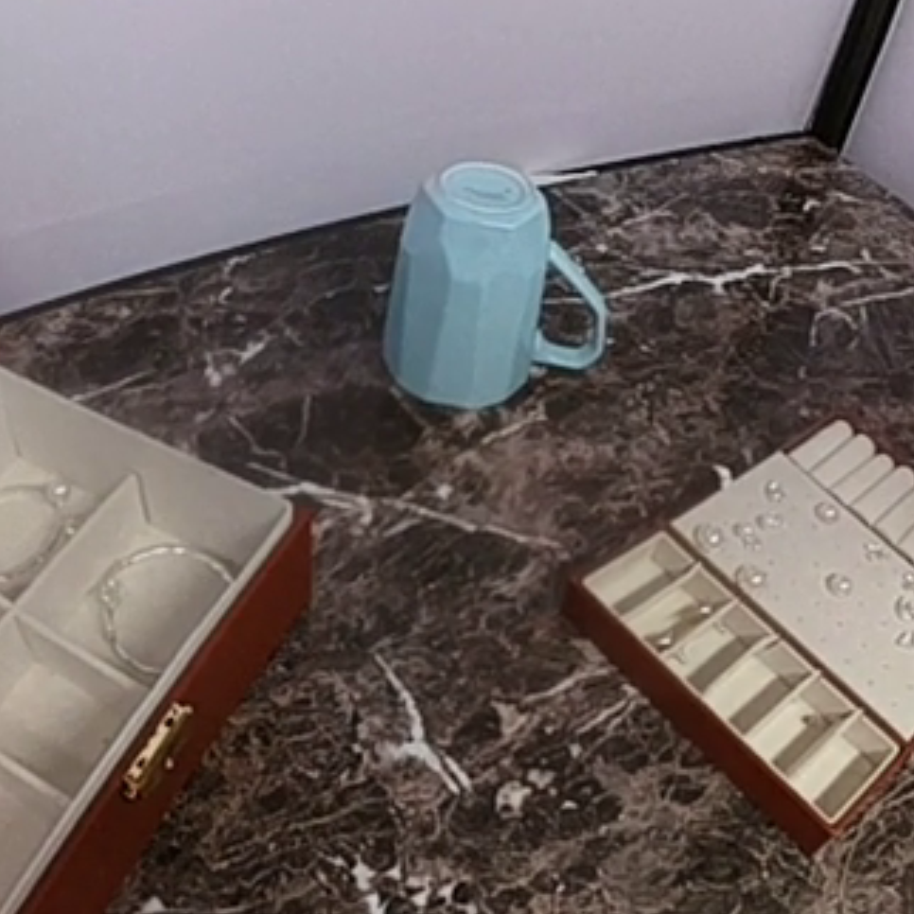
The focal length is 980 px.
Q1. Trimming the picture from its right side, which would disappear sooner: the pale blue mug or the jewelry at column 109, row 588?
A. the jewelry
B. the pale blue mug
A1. B

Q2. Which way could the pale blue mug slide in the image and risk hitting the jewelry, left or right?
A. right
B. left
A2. B

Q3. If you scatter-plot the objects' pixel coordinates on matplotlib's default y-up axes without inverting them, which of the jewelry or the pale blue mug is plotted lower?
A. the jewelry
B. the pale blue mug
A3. B

